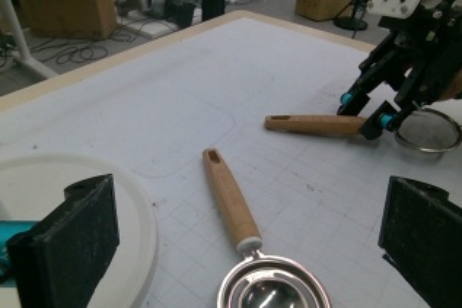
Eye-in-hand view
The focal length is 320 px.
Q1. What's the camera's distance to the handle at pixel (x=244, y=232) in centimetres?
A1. about 23.7 cm

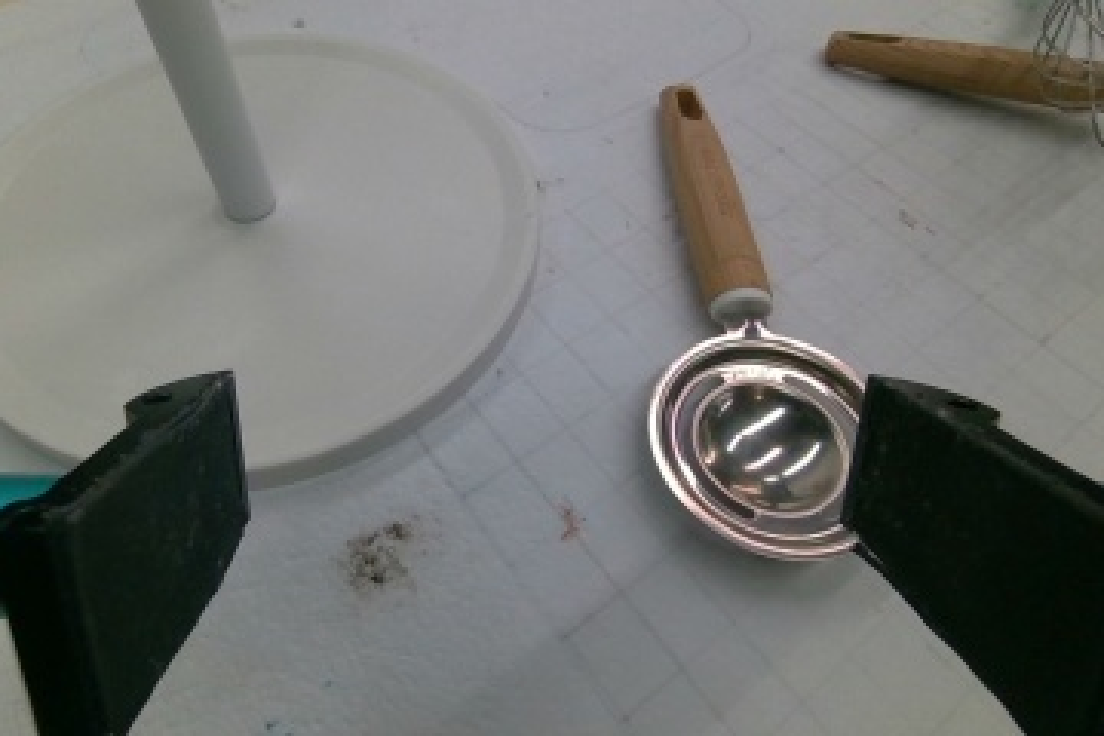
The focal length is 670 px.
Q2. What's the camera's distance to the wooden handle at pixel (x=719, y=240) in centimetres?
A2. about 22.7 cm

